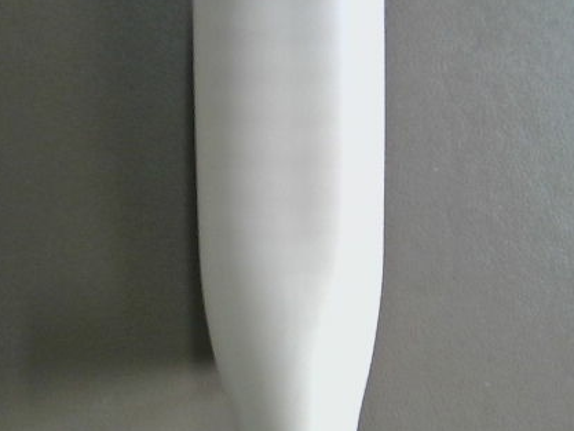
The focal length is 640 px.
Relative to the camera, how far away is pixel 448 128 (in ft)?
0.643

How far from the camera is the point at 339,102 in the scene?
4.95 inches

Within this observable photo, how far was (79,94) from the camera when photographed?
189 mm

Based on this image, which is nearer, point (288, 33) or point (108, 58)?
point (288, 33)

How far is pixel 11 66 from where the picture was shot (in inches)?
7.39

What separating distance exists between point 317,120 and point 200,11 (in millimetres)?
35

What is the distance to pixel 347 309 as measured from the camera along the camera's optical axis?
0.122m

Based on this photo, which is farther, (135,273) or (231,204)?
(135,273)

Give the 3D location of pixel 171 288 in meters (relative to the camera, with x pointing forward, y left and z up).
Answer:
(0.190, 0.035, -0.022)

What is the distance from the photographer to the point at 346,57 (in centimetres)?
12.7

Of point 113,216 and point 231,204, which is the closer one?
point 231,204

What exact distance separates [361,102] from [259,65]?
22 millimetres

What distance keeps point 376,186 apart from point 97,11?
11.0 cm

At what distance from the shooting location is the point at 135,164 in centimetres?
19.0

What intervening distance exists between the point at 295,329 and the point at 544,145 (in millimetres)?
117

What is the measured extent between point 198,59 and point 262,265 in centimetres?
4.7

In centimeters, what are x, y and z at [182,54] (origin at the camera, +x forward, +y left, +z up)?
(19.1, 3.2, 4.9)

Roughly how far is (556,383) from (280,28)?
0.140m

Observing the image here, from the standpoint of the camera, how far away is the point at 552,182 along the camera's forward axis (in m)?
0.198

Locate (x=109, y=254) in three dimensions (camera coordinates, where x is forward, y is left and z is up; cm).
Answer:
(18.9, 5.4, -1.2)

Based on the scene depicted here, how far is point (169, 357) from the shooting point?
0.190 m
